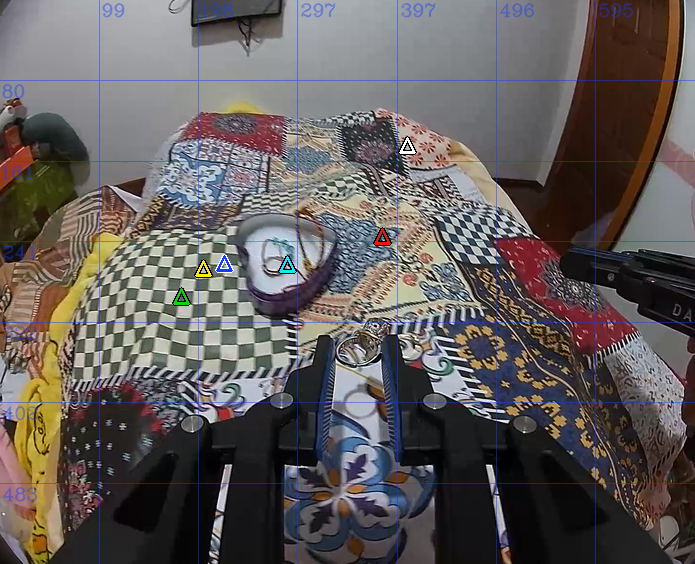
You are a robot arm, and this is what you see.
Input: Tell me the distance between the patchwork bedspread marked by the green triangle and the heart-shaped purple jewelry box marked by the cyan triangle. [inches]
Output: 4.3 inches
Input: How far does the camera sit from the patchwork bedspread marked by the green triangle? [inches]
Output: 9.8 inches
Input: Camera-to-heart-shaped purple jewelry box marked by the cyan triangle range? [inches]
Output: 10.6 inches
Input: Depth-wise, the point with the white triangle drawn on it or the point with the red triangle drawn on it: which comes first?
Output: The point with the red triangle drawn on it
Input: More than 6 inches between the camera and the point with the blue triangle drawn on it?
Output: Yes
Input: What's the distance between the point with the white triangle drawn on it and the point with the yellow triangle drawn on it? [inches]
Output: 23.0 inches
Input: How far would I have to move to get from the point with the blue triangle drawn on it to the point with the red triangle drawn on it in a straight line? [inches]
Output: 6.6 inches
